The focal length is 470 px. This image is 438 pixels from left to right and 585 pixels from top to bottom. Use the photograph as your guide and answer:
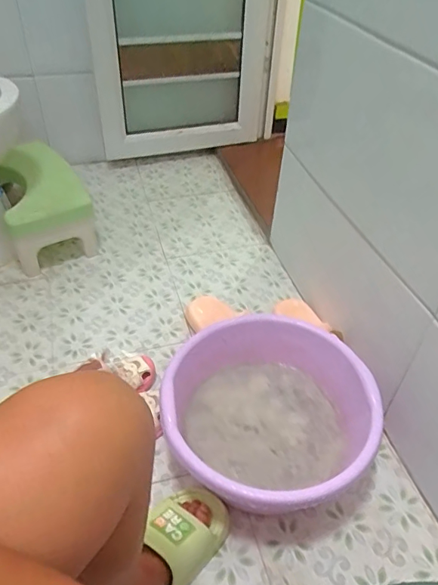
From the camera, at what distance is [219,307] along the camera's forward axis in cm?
110.6

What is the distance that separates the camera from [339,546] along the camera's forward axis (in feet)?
2.441

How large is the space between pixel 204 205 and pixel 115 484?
1.200 metres

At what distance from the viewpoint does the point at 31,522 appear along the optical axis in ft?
1.005

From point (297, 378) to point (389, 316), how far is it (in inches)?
11.25

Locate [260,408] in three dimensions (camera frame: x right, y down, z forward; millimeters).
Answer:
(75, 212, 857)

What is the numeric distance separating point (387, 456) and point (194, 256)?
69.2cm

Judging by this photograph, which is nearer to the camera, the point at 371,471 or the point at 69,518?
the point at 69,518

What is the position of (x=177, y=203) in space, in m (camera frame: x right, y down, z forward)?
(-0.128, -0.277, 1.459)

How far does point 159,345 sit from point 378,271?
1.743 feet

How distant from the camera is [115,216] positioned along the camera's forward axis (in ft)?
4.670

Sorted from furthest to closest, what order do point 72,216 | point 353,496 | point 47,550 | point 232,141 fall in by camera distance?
1. point 232,141
2. point 72,216
3. point 353,496
4. point 47,550

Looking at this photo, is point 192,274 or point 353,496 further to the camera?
point 192,274

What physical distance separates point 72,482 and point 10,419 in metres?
0.068

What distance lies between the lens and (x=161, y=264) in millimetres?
1272

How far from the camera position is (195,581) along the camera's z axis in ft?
2.332

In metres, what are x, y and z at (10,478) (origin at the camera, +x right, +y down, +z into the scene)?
(-0.140, 0.124, 0.313)

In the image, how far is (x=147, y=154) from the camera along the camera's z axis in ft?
5.288

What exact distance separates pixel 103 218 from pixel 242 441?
33.94 inches

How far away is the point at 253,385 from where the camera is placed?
883mm

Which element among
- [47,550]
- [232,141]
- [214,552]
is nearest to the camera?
[47,550]

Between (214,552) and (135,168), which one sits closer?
(214,552)

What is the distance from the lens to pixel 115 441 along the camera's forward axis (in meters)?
0.340
